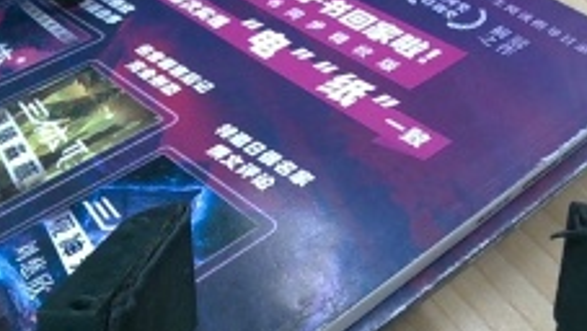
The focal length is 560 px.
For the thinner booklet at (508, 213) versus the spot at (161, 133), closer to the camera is the thinner booklet at (508, 213).
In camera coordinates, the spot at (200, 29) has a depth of 18.1 centimeters.
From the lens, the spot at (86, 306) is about 6.8 centimeters away.
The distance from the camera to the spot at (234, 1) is 18.9 centimeters.
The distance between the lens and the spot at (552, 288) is 13.9 centimeters.
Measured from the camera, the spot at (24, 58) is 17.9 centimeters away.
